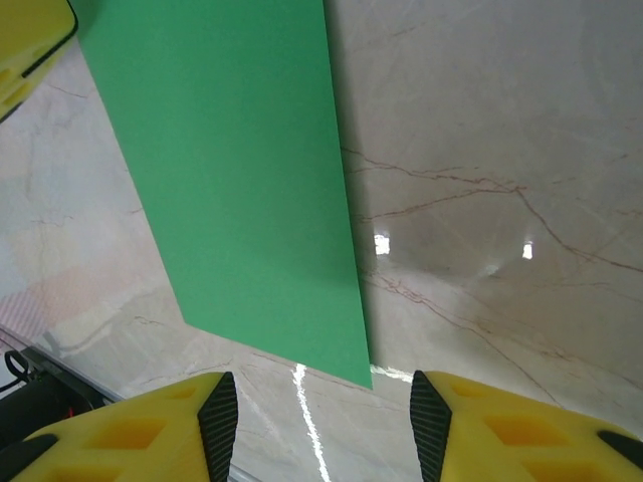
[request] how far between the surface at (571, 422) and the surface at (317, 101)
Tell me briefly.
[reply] The real-world distance between the surface at (571, 422) and the surface at (317, 101) is approximately 3.2 in.
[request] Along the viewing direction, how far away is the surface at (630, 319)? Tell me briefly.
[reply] The depth of the surface at (630, 319) is 2.9 in.
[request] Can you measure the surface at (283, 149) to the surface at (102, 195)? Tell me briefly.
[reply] The surface at (283, 149) and the surface at (102, 195) sit about 4.8 in from each other.
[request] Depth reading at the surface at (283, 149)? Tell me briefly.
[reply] Along the camera's viewing axis, the surface at (283, 149) is 4.2 in out.
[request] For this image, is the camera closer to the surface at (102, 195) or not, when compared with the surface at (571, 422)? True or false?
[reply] False
